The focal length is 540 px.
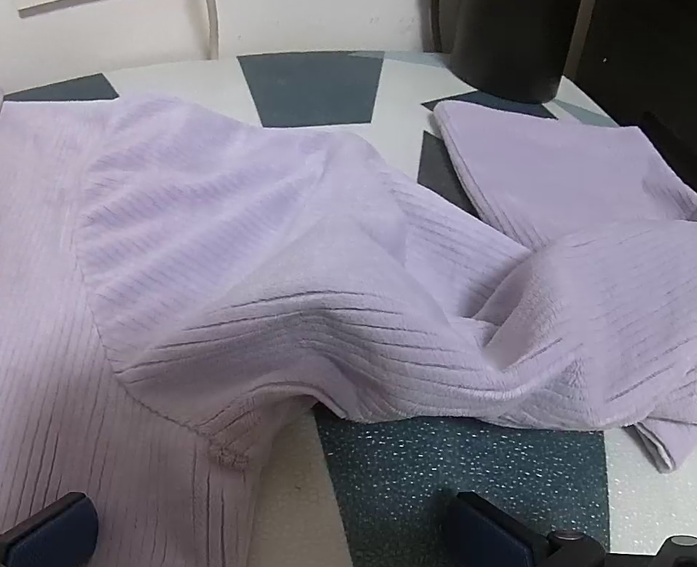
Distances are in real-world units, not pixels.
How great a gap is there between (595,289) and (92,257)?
0.181m

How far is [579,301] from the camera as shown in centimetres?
14.9

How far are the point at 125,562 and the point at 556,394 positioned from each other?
124mm

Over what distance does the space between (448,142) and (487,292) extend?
11.6cm

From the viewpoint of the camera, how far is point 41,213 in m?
0.221

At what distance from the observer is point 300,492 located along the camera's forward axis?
154 millimetres

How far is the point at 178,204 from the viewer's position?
0.219 m

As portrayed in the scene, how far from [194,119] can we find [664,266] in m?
0.220

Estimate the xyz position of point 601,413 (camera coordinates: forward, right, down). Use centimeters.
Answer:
(13.8, 7.1, 3.3)

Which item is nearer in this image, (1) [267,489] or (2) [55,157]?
(1) [267,489]

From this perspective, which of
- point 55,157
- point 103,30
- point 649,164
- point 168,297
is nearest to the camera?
point 168,297

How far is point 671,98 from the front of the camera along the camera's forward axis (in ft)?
1.075

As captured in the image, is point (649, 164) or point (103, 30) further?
point (103, 30)

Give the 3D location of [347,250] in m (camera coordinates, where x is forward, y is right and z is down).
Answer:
(0.159, 0.000, -0.010)

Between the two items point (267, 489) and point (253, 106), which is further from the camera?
point (253, 106)

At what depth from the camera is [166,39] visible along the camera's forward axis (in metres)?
0.364

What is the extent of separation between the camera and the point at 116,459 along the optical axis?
5.58 inches

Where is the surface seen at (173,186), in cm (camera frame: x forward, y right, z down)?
(22.4, -7.3, -4.3)

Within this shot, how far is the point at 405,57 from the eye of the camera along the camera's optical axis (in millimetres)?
395

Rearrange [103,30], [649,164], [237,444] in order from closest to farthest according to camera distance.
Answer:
1. [237,444]
2. [649,164]
3. [103,30]

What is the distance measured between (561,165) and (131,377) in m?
0.251

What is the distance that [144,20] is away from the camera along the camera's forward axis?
349 mm

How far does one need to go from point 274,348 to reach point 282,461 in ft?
0.124
